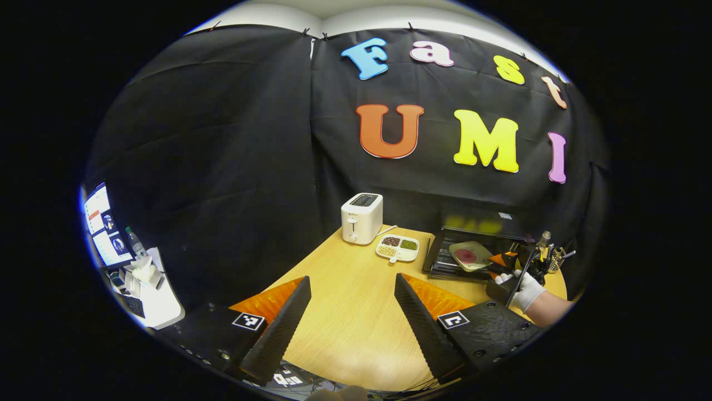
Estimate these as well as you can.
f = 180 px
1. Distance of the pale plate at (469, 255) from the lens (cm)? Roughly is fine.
Roughly 47 centimeters from the viewpoint.
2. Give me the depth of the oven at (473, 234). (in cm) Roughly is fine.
Approximately 38 centimeters.
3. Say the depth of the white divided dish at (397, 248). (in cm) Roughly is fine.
Close to 61 centimeters.
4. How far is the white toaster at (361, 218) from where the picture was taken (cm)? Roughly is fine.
It's 61 centimeters away.
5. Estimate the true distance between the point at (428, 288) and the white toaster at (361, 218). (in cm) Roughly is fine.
I get 50 centimeters.
